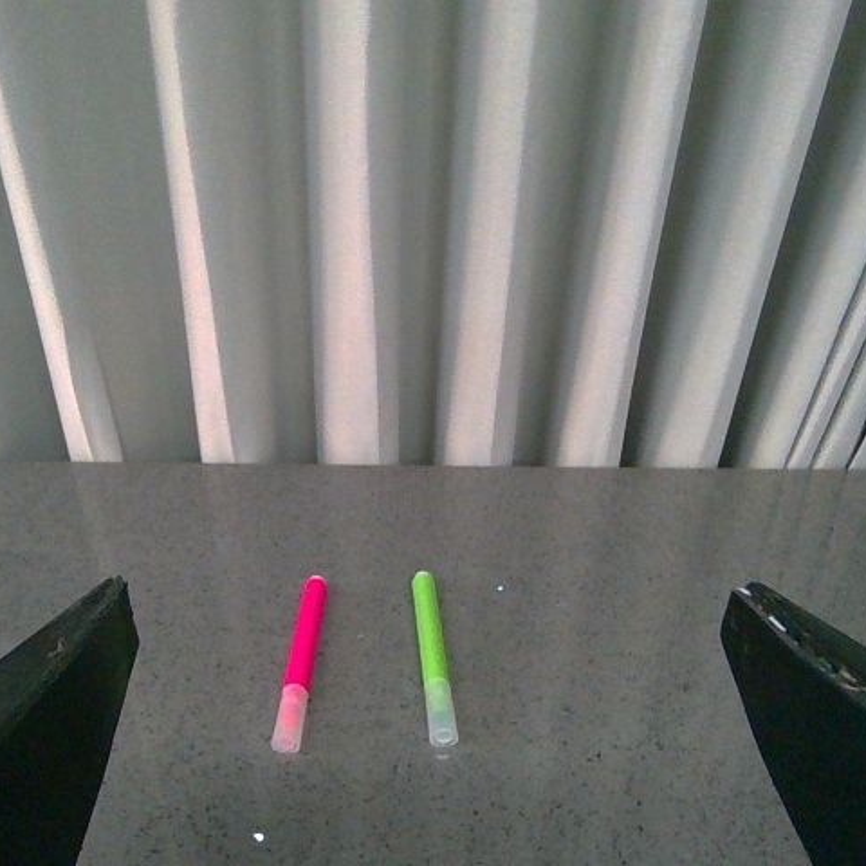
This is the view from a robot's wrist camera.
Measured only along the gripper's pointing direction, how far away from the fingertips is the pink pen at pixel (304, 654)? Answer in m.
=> Roughly 0.240 metres.
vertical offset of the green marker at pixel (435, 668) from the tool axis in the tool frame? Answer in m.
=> Down 0.264 metres.
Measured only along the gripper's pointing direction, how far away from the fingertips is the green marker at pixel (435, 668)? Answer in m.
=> Roughly 0.229 metres.
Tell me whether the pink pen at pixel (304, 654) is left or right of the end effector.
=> Left.
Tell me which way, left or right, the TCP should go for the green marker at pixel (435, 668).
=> Right.
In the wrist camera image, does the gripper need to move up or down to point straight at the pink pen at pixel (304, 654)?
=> Down.
